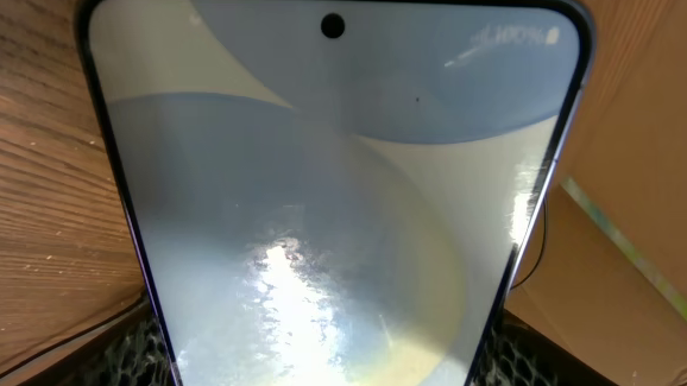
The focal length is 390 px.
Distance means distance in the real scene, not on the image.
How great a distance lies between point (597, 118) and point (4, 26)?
661 millimetres

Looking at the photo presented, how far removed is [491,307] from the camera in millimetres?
82

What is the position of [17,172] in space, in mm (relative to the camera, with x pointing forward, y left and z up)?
(147, 129, 8)

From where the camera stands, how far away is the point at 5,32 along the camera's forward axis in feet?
0.353

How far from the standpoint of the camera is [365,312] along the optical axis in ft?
0.278

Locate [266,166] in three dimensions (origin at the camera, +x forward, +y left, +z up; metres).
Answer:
(0.068, 0.014, 0.005)

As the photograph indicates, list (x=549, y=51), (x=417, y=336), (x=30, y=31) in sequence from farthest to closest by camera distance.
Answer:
1. (x=30, y=31)
2. (x=417, y=336)
3. (x=549, y=51)

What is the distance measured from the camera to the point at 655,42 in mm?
404

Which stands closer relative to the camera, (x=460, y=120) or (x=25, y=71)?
(x=460, y=120)

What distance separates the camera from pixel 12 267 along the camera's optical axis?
19.0 cm

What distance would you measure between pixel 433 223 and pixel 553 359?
31 mm

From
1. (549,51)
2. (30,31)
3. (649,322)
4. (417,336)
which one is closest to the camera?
(549,51)

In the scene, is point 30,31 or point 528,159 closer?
point 528,159

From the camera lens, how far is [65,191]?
0.167m

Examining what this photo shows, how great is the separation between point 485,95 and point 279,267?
1.97 inches

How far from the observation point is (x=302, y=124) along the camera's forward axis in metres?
0.063

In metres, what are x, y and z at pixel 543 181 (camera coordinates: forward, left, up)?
(0.067, -0.034, 0.002)

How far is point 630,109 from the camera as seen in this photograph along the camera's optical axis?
52.1 cm

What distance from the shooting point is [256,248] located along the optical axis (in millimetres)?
77

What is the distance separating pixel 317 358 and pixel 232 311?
24mm

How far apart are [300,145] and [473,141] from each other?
29mm

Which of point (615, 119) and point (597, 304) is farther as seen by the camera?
point (597, 304)

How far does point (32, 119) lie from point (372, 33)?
0.138 meters
